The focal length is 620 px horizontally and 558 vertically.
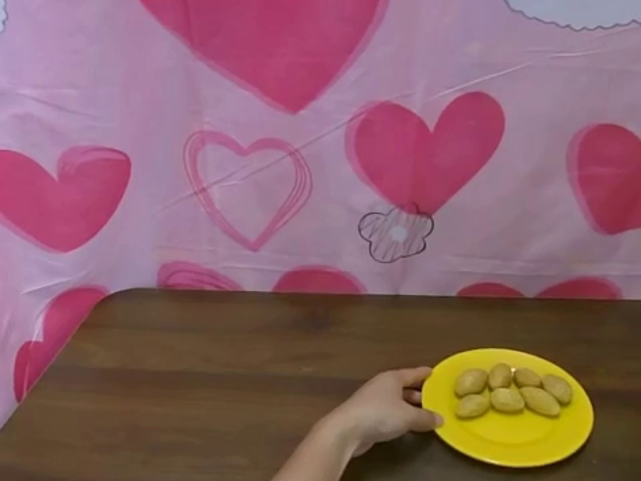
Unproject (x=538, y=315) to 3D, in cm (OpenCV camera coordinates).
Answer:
(24.5, 9.4, 68.2)

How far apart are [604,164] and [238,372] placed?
429 mm

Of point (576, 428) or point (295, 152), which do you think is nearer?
point (576, 428)

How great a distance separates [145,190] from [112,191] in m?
0.040

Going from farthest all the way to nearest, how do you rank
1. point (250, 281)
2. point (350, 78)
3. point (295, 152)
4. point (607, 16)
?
point (250, 281) → point (295, 152) → point (350, 78) → point (607, 16)

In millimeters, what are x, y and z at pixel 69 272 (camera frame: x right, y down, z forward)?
(-283, 40, 699)

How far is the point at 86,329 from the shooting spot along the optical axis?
0.721 m

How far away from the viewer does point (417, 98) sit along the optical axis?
58.6 centimetres

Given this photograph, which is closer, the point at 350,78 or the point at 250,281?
the point at 350,78

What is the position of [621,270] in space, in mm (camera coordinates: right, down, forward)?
(330, 37, 667)

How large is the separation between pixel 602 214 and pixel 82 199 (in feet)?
1.762

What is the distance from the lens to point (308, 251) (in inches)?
28.02

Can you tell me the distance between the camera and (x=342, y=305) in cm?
73.2

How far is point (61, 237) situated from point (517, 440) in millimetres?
507

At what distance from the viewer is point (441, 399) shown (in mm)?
565

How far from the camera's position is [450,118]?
59.5 cm

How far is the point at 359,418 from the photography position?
0.479 meters

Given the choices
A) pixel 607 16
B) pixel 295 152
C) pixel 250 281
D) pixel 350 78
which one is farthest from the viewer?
pixel 250 281

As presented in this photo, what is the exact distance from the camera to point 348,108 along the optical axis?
603mm

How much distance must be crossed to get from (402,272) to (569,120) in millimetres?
257

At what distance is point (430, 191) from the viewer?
64.4 centimetres

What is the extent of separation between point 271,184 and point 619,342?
0.409m
